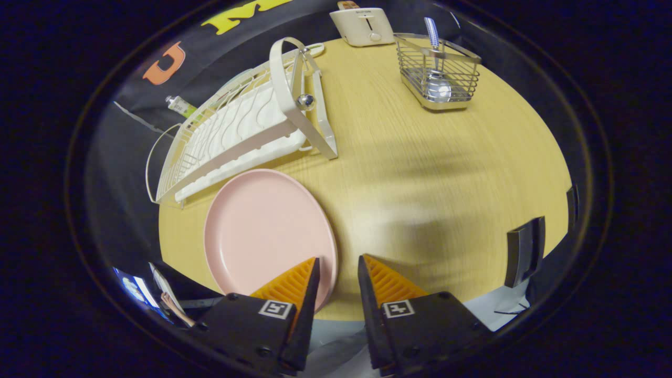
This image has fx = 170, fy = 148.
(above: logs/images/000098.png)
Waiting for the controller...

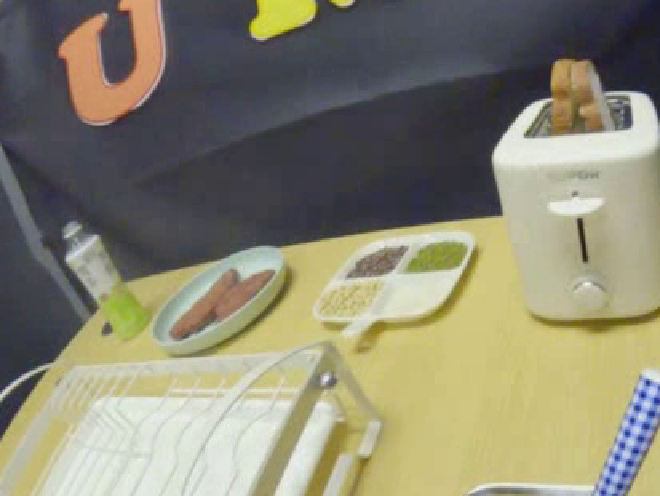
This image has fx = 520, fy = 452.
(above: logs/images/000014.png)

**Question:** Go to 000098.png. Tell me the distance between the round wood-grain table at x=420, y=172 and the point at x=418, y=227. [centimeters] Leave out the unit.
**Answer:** 6.5

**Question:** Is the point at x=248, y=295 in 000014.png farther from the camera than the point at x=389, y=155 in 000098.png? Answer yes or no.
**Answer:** Yes.

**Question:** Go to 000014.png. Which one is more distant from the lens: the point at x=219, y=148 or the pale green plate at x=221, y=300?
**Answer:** point at x=219, y=148

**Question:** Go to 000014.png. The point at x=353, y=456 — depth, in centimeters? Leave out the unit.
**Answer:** 34.7

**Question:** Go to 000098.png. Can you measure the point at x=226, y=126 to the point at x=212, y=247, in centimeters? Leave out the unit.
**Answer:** 27.5

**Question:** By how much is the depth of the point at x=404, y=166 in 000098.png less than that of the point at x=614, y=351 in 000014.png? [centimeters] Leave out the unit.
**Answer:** 15.6

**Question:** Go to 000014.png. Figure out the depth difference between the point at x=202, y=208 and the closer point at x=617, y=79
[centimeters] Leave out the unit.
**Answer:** 38.2

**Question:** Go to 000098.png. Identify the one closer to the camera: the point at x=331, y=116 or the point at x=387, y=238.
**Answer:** point at x=387, y=238

